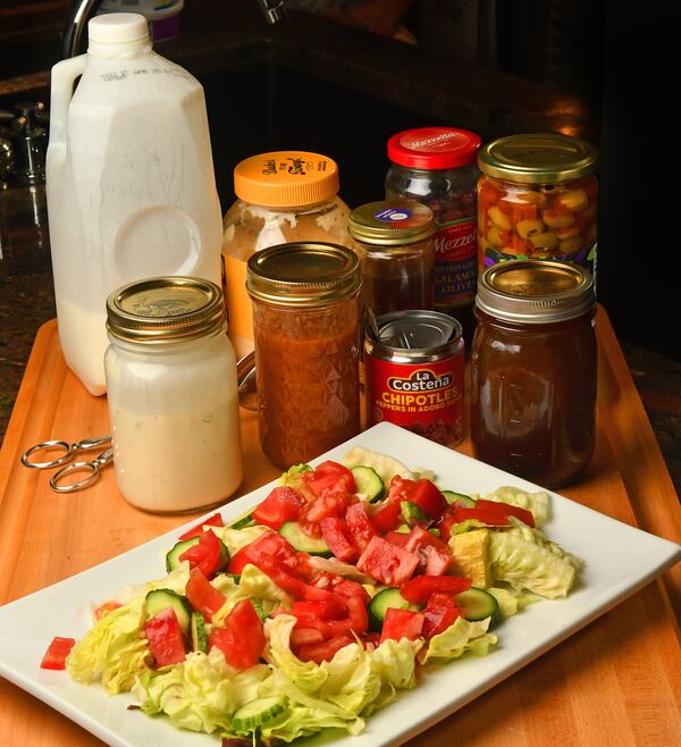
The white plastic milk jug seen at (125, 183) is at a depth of 1.30 meters.
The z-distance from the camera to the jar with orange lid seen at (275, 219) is 1.35 meters.
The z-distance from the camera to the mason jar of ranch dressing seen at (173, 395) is 1.21 meters.
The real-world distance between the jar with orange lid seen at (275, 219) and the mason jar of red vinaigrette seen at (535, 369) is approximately 0.23 meters.
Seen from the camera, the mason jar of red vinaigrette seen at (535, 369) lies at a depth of 1.22 meters.
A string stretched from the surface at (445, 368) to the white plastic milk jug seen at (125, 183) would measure 0.24 meters.
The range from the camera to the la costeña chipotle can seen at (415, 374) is 1.27 meters.
